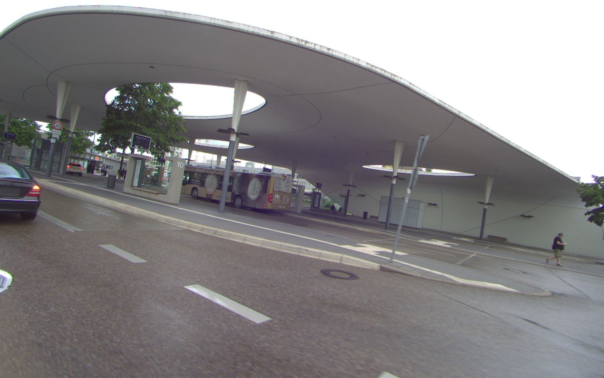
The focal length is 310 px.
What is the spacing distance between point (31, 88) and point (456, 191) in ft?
158

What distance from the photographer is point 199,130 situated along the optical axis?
34.0 m

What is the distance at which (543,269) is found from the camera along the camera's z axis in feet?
46.5

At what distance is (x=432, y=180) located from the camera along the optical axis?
4233 centimetres

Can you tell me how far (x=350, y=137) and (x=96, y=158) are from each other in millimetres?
73210

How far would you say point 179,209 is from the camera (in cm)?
1505

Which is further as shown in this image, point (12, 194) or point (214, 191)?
point (214, 191)

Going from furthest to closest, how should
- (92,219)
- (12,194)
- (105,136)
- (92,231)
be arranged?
1. (105,136)
2. (92,219)
3. (92,231)
4. (12,194)

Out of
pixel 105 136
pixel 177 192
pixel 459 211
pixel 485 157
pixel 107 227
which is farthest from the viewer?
pixel 459 211

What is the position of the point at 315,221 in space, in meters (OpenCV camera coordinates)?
(0.88, 1.75, 23.47)

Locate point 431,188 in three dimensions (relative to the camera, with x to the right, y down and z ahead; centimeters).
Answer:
(1842, -123, 4451)

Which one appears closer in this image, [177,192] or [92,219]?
[92,219]

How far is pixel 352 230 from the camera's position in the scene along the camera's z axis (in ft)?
66.8

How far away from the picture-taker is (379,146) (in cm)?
2680

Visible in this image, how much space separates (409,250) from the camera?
13594 mm

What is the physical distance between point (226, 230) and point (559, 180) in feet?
112

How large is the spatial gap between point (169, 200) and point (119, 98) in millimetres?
13042

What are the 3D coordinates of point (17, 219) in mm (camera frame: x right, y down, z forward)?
(-7300, 538, 7935)

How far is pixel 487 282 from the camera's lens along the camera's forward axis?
27.7 feet

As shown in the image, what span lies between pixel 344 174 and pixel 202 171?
27.3 m

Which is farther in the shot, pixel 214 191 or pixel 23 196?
pixel 214 191

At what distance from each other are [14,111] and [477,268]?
56.5 metres

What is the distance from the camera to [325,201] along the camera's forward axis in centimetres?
4245
